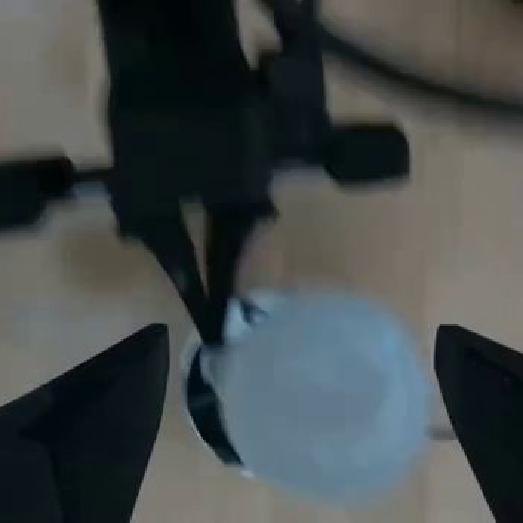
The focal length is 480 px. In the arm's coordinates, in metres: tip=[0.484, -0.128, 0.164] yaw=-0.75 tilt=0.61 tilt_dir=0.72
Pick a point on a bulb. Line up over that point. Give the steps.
Bulb: at (317, 397)
Where the gripper would land: (277, 352)
Error right in the image ~ 0.012 m
Error up in the image ~ -0.015 m
Image right, in the arm's axes = (cos(yaw), sin(yaw)) = (cos(-0.75), sin(-0.75)) = (0.732, -0.682)
Image up, in the arm's axes = (-sin(yaw), cos(yaw)) = (0.682, 0.732)
Move = error right * image right + error up * image up = 0.012 * (0.732, -0.682) + (-0.015) * (0.682, 0.732) = (-0.001, -0.019) m
Goal = tip + move = (0.484, -0.128) + (-0.001, -0.019) = (0.483, -0.147) m
Distance to move = sqrt((-0.001)**2 + (-0.019)**2) = 0.019 m
Already lined up (within 0.02 m)? 0.019 < 0.02, so yes
